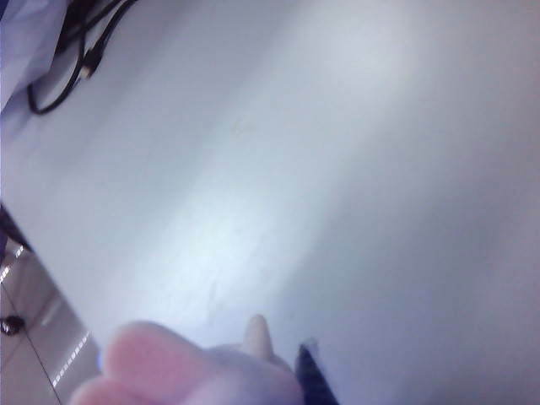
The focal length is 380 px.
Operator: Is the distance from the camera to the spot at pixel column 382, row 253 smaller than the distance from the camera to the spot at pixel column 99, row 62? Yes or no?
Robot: Yes.
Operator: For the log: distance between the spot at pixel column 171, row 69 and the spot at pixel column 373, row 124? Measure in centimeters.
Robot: The estimated distance from the spot at pixel column 373, row 124 to the spot at pixel column 171, row 69 is 16.3 cm.
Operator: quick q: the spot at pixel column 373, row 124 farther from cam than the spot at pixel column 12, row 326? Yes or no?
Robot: No.
